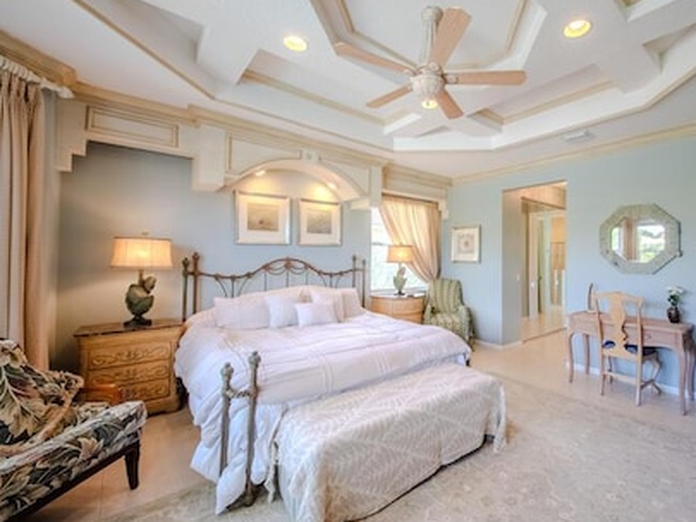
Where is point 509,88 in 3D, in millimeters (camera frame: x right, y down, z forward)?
(1529, -1596, 2960)

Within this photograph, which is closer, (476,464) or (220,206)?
(476,464)

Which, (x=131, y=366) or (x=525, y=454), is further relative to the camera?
(x=131, y=366)

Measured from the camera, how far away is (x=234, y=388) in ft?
7.45

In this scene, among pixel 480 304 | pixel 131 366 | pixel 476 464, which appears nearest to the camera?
pixel 476 464

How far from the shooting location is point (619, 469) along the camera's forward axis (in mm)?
2031

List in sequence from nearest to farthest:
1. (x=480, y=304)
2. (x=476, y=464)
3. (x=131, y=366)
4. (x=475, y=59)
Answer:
1. (x=476, y=464)
2. (x=475, y=59)
3. (x=131, y=366)
4. (x=480, y=304)

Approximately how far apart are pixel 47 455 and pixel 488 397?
242 centimetres

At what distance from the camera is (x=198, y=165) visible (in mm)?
3981

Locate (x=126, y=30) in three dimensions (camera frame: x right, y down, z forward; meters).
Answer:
(-1.35, -1.52, 2.65)

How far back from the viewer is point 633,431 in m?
2.44

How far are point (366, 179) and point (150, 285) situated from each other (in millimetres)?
2671

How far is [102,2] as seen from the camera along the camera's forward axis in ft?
8.15

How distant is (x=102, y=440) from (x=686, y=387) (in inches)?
184

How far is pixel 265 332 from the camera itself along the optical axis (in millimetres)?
3664

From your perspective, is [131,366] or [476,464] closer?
[476,464]

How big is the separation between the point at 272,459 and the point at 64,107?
331 centimetres

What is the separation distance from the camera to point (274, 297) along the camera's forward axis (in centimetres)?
408

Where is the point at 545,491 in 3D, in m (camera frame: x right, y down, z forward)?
(1.20, 1.37, 1.93)

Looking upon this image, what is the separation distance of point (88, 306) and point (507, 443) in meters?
3.86

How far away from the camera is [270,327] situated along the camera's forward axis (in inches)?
154

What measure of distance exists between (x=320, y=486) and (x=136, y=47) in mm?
3023

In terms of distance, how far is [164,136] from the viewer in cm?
387
